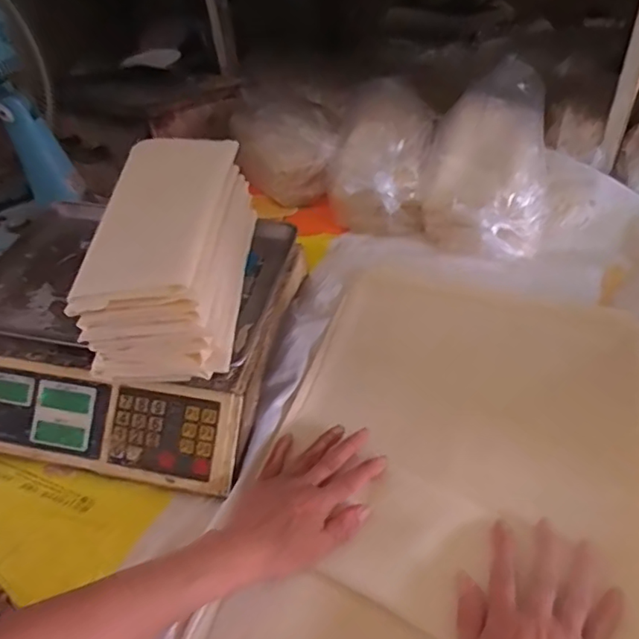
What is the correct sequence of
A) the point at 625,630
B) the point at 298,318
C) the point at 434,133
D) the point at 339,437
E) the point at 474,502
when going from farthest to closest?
1. the point at 434,133
2. the point at 298,318
3. the point at 339,437
4. the point at 474,502
5. the point at 625,630

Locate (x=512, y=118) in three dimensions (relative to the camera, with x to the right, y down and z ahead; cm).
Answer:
(26.1, -27.1, 74.0)

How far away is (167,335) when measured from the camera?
464mm

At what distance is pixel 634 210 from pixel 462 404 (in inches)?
16.56

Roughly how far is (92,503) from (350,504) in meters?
0.248

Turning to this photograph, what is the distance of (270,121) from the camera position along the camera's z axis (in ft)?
2.727

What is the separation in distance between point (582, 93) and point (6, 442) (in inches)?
34.76

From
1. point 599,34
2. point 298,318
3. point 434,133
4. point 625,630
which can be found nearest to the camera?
point 625,630

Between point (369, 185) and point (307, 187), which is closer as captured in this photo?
point (369, 185)

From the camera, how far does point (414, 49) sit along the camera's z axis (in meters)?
1.345

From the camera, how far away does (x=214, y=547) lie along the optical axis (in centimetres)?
42.8

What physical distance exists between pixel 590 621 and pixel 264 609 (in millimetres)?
244

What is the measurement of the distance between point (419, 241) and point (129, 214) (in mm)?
389

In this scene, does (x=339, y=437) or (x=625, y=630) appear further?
(x=339, y=437)

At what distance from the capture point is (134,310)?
0.452 metres

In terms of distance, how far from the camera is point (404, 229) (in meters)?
0.764

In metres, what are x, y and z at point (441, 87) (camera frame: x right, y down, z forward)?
(0.240, -0.458, 1.084)

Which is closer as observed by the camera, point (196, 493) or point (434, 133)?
point (196, 493)

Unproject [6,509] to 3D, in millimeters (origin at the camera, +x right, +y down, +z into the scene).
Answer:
(-300, 182, 525)

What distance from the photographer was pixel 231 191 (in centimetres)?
59.0

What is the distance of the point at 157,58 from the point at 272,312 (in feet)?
3.375

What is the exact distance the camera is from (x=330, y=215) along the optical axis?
2.611 feet

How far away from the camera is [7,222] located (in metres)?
0.926
